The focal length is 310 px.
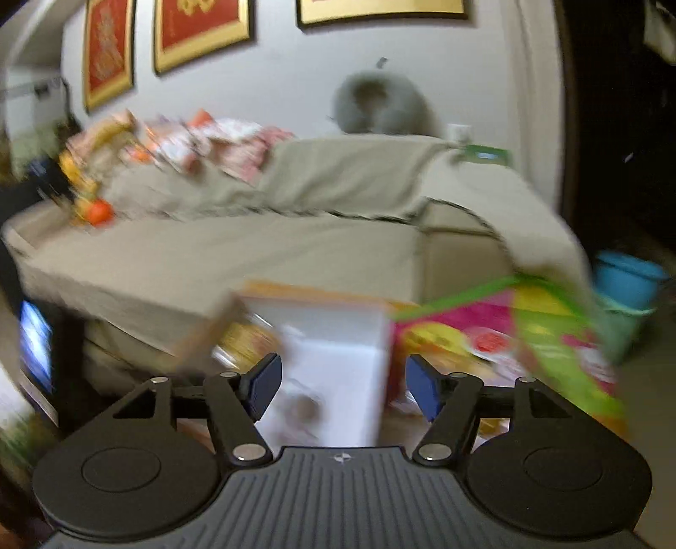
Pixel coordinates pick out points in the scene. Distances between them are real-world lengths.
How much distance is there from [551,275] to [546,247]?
41 millimetres

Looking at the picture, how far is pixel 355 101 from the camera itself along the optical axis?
3.328 feet

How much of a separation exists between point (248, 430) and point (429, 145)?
3.305ft

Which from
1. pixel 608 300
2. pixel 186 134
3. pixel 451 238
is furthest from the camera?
pixel 186 134

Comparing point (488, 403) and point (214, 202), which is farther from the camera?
point (214, 202)

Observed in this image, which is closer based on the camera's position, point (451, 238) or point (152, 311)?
point (451, 238)

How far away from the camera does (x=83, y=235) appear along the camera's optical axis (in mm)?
1175

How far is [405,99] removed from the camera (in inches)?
37.45

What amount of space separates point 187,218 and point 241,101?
23.12 inches

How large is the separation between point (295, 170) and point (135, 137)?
4.019 feet

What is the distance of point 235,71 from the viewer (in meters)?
1.14

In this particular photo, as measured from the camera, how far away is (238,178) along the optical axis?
1127mm

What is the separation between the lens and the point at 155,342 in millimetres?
762

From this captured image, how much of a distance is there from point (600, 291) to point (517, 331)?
2.642 feet

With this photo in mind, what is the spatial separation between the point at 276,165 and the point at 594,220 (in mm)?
1070

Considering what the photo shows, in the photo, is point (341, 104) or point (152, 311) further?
point (341, 104)

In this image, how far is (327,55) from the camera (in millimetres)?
1018

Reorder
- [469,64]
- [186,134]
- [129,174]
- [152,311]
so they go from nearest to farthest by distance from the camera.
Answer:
[152,311]
[469,64]
[186,134]
[129,174]

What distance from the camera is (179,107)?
1.29 m

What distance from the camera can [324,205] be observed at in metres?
1.07

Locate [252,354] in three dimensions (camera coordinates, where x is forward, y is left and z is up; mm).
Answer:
(313, 94, -72)

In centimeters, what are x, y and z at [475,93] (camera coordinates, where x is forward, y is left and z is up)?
(93.7, -49.2, 71.2)

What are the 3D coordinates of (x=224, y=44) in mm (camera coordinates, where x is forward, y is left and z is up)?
(1068, 551, 1118)
